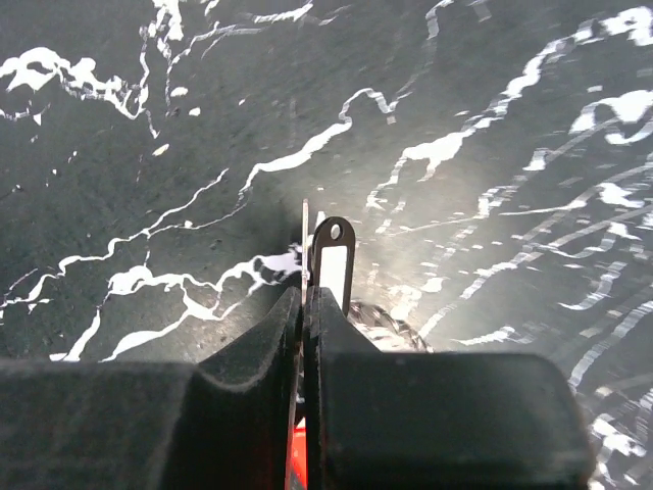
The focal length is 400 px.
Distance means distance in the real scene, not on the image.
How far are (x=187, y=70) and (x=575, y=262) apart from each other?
21.8cm

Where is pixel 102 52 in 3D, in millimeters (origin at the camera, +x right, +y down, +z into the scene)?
(-104, -91, 184)

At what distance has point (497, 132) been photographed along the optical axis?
0.666 feet

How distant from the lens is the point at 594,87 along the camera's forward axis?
207mm

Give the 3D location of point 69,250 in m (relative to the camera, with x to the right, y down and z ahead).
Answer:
(-0.121, 0.001, 0.186)

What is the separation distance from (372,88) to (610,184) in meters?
0.14

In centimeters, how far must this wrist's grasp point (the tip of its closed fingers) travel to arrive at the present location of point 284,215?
5.7

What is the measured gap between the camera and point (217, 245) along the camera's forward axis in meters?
0.19

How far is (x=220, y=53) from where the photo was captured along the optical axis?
18.9 cm

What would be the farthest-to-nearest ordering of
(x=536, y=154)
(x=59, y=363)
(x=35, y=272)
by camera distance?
(x=536, y=154)
(x=35, y=272)
(x=59, y=363)

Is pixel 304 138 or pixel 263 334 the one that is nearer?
pixel 263 334

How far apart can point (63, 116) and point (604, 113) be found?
0.882 feet

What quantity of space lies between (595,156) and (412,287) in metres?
0.12

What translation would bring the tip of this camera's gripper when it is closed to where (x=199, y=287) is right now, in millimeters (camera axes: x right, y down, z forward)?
(-53, 2, 43)

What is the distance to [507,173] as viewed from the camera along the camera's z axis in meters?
0.20

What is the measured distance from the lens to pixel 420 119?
199 mm

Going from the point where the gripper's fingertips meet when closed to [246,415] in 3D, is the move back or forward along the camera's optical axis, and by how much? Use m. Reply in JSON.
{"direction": "back", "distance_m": 0.100}

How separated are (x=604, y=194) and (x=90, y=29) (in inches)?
10.53

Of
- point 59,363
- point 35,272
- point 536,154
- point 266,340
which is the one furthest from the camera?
point 536,154

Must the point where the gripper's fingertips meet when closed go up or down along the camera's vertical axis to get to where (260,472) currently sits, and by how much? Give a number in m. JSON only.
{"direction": "down", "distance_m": 0.018}

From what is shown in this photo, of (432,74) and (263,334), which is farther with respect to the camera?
(432,74)

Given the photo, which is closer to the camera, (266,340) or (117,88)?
(266,340)

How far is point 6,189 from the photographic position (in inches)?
7.20

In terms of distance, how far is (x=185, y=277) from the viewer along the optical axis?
0.19 m

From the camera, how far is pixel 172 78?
18.8 centimetres

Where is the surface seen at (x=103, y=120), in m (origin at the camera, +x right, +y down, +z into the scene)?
(-0.104, -0.060, 0.186)

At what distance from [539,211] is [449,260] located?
2.14 inches
